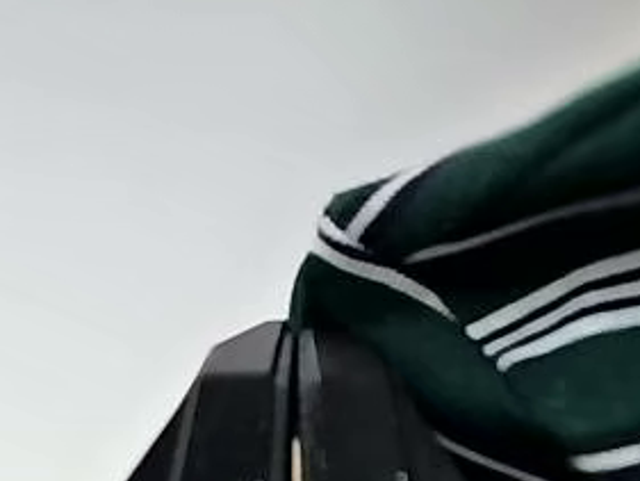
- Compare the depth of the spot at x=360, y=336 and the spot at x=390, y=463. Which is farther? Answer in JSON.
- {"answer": "spot at x=360, y=336"}
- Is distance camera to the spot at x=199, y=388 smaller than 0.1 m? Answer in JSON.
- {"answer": true}
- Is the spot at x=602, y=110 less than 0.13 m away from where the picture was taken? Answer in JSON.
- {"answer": true}
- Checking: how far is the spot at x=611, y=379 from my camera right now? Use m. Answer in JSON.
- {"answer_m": 0.080}
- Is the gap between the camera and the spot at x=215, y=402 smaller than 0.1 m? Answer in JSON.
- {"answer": true}
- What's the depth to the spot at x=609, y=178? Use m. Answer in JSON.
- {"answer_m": 0.076}
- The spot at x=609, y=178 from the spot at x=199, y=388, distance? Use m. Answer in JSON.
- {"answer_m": 0.049}
